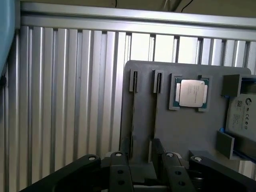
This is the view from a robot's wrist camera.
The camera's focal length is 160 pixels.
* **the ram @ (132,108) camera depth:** 259mm
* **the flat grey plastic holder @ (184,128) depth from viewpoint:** 263mm
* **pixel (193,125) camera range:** 263mm
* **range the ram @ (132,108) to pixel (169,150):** 95mm
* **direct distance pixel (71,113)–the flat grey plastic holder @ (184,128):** 192mm
